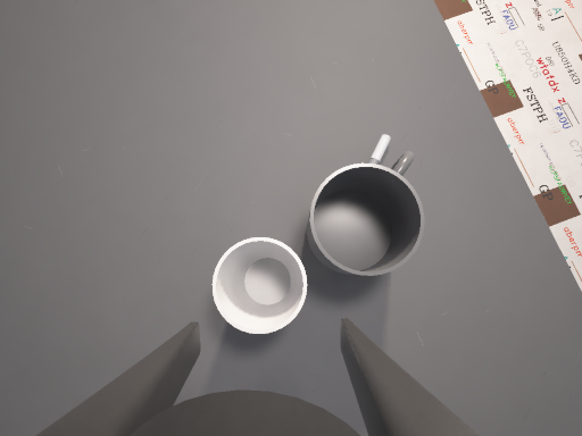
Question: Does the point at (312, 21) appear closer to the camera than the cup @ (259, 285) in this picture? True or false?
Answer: false

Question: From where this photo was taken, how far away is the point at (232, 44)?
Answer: roughly 37.2 cm

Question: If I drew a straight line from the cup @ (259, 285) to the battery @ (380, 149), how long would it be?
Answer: roughly 19.0 cm

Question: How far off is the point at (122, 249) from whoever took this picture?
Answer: roughly 33.7 cm

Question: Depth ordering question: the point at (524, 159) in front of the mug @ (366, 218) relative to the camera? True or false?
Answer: false

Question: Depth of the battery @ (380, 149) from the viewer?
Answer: roughly 33.8 cm

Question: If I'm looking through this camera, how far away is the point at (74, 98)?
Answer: roughly 36.5 cm

